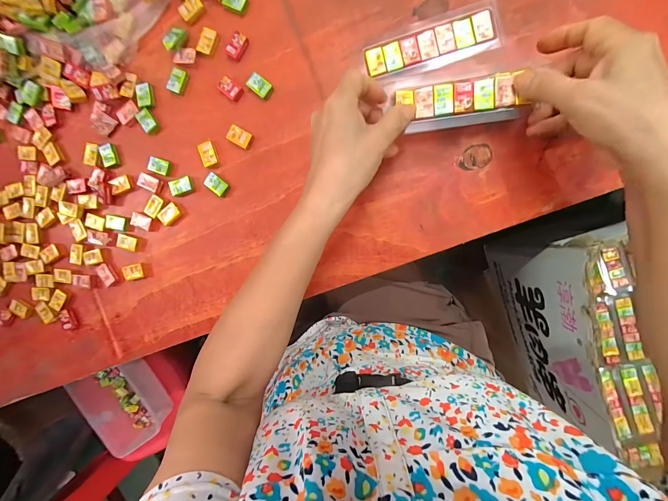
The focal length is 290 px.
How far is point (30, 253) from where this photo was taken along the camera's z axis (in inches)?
13.83

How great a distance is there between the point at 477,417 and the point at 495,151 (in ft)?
0.79

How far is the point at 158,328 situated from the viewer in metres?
0.35

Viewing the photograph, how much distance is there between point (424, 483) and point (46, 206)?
476mm

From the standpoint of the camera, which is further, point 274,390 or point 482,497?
point 274,390

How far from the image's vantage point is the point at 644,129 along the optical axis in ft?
0.62

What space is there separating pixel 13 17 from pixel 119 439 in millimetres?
828

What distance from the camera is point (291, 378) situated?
1.178 ft

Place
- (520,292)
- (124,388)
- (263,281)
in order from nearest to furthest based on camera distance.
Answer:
(263,281) → (520,292) → (124,388)

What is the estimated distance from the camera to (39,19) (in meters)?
0.31

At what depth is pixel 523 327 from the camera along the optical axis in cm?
51.1

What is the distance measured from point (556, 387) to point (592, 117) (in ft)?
1.38

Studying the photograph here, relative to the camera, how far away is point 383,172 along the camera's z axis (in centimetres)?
29.8

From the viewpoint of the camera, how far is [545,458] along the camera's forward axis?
0.577ft

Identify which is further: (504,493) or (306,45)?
(306,45)

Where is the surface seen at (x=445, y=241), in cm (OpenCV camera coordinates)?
(11.6, -1.0, 30.0)

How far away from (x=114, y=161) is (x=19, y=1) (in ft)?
0.58

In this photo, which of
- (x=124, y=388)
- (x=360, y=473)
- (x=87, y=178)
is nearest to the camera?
(x=360, y=473)

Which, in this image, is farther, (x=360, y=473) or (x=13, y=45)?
(x=13, y=45)

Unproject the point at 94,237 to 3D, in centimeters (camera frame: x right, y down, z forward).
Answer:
(-28.4, -1.7, 34.1)

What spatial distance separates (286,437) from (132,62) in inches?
16.57

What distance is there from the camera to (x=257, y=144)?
317 millimetres

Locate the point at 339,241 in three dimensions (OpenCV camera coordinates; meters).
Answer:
(0.006, -0.011, 0.316)
